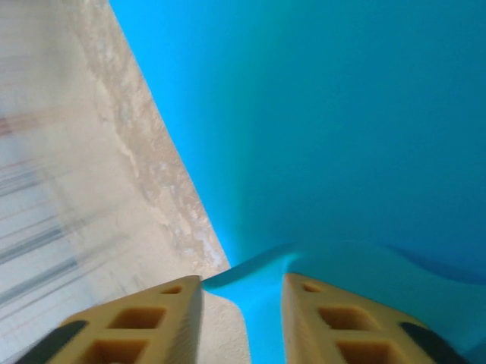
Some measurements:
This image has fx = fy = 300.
How far off is the teal sheet at (324, 120) from the hand's fingertips?
2.3 in
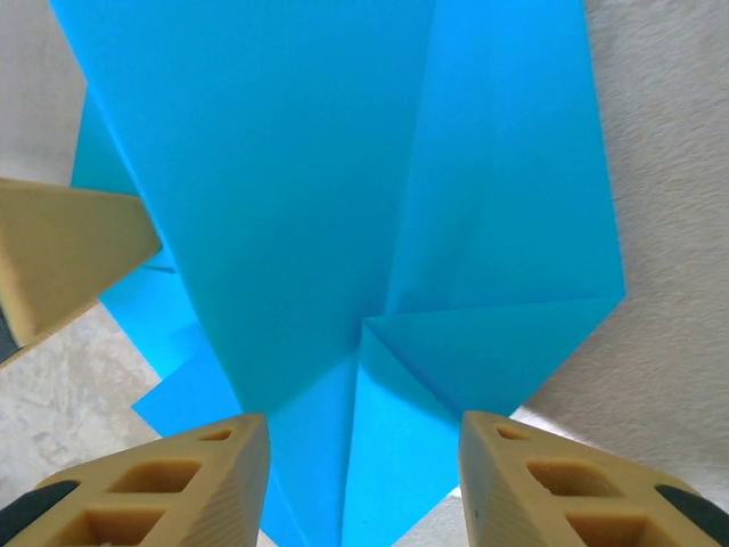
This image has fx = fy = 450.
How far off is the teal paper at (370, 179) from the hand's fingertips?
2.1 in
